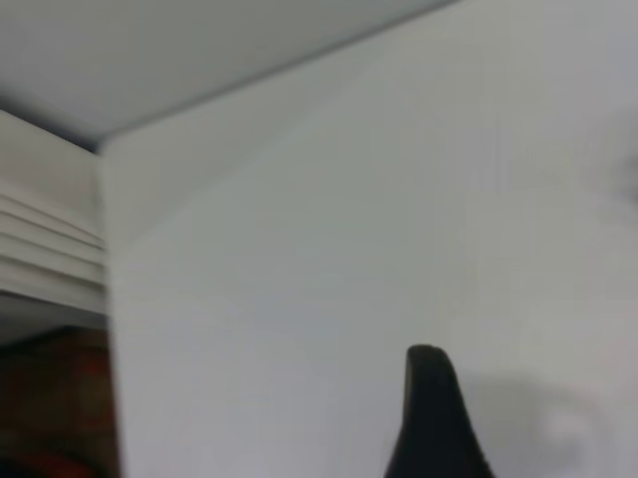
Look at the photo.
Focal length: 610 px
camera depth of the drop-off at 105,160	79.6 cm
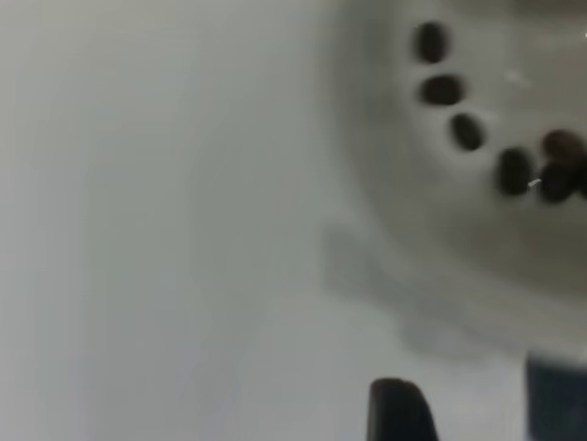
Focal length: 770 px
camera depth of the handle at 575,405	22.1 cm
